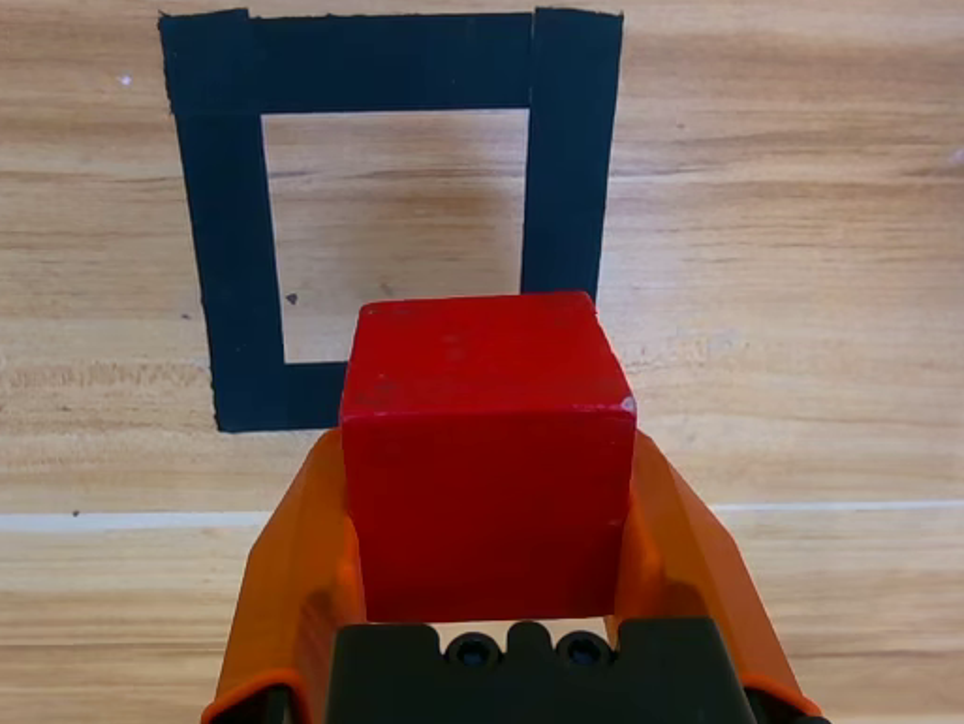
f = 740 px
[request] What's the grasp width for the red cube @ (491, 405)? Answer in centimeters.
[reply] About 4.0 cm.
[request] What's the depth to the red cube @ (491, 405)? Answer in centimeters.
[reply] About 10.0 cm.
